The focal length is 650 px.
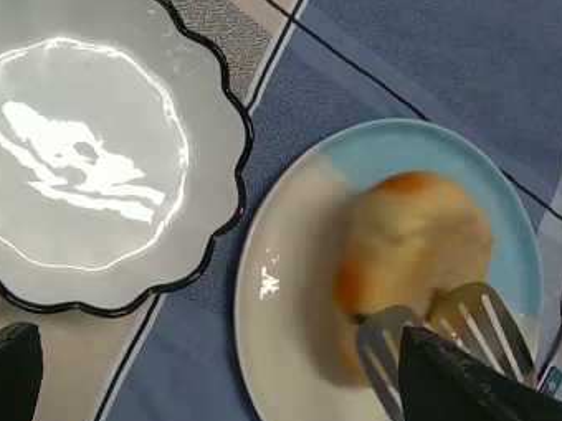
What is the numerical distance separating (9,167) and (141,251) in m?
0.07

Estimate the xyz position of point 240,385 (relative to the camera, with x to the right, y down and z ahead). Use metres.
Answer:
(-0.021, 0.090, 0.326)

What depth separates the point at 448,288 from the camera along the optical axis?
311mm

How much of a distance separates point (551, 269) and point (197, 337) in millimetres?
246

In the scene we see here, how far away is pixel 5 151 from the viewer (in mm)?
276

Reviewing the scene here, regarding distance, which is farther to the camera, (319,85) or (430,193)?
(319,85)

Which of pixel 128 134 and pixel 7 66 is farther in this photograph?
pixel 128 134

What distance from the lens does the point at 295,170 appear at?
33.9 centimetres

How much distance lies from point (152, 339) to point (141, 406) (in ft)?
0.11

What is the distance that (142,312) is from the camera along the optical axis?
0.31m

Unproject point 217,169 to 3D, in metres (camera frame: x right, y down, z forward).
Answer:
(-0.029, -0.019, 0.300)

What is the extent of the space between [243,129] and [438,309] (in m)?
0.12

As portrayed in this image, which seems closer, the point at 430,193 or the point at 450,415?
the point at 450,415

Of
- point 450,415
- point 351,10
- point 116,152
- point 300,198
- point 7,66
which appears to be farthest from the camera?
point 351,10

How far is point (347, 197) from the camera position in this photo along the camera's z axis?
0.36m

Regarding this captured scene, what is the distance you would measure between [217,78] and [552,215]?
0.845 ft

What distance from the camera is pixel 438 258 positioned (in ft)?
1.00

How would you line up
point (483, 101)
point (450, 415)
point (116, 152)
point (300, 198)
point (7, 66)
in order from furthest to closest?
point (483, 101)
point (300, 198)
point (116, 152)
point (7, 66)
point (450, 415)

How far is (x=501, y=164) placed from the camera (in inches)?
16.39

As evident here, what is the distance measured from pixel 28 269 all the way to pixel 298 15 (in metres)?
0.19

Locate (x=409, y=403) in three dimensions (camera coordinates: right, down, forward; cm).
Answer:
(2.8, 4.2, 14.0)

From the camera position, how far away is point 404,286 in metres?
0.30

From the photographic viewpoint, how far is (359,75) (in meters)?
0.37
